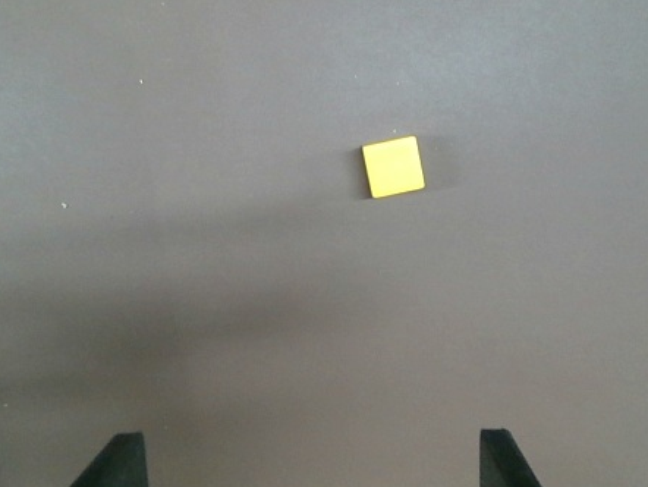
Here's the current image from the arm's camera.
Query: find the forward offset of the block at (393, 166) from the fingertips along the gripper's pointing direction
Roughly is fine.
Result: 38 cm
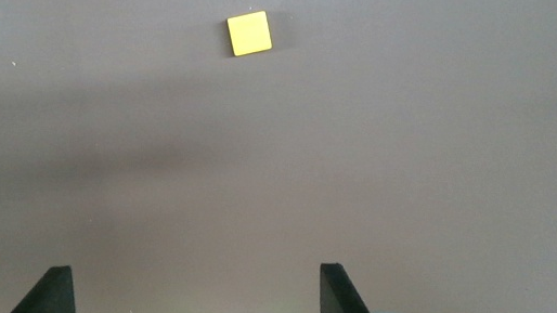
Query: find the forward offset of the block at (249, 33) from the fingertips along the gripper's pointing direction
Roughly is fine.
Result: 41 cm
